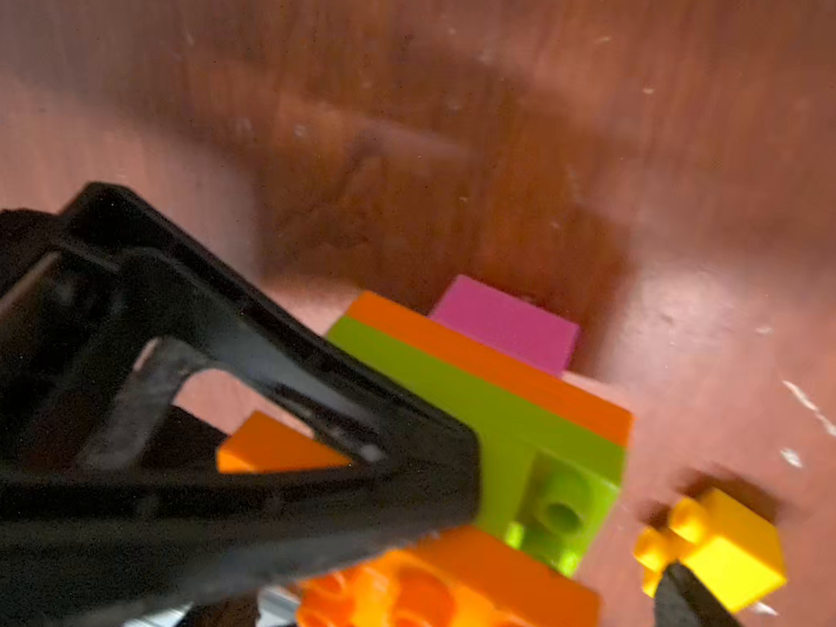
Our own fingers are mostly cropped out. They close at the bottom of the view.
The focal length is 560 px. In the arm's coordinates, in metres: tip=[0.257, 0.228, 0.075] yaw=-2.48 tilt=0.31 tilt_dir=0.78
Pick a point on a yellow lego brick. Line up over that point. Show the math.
Yellow lego brick: at (717, 536)
Going straight down, the gripper lands at: (460, 602)
Gap right in the picture ~ 0.050 m
Gap up in the picture ~ -0.027 m (measured in the arm's xy plane; from this camera angle, the point appears above the landing spot)
Picture right, in the arm's axes = (cos(yaw), sin(yaw)) = (cos(-2.48), sin(-2.48)) = (-0.789, -0.614)
Picture up, in the arm's axes = (-sin(yaw), cos(yaw)) = (0.614, -0.789)
Move = gap right * picture right + gap up * picture up = 0.050 * (-0.789, -0.614) + (-0.027) * (0.614, -0.789) = (-0.056, -0.009) m
Goal = tip + move = (0.257, 0.228) + (-0.056, -0.009) = (0.201, 0.219) m
Length of the move = sqrt((-0.056)**2 + (-0.009)**2) = 0.057 m
Lined up to begin with (within 0.02 m)? 0.057 >= 0.02, so no
